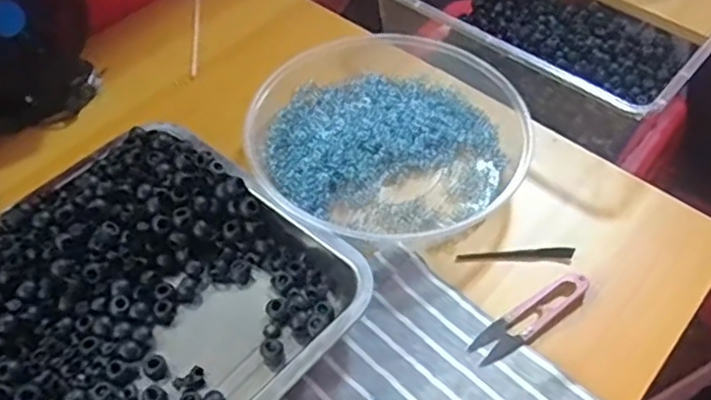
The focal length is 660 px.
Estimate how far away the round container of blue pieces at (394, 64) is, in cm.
55.4
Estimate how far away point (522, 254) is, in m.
0.50
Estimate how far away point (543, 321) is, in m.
0.46
